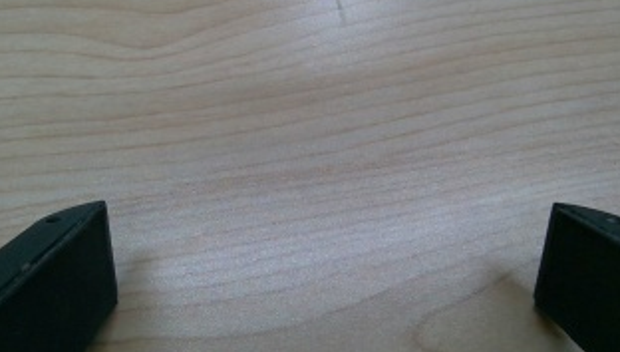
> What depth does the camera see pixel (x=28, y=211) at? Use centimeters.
~10.2 cm
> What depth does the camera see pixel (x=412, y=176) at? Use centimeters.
~11.2 cm
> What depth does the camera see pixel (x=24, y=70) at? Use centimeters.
~12.2 cm
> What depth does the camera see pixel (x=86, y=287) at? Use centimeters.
~7.2 cm
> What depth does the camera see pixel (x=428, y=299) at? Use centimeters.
~9.8 cm
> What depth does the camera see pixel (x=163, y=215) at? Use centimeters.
~10.4 cm
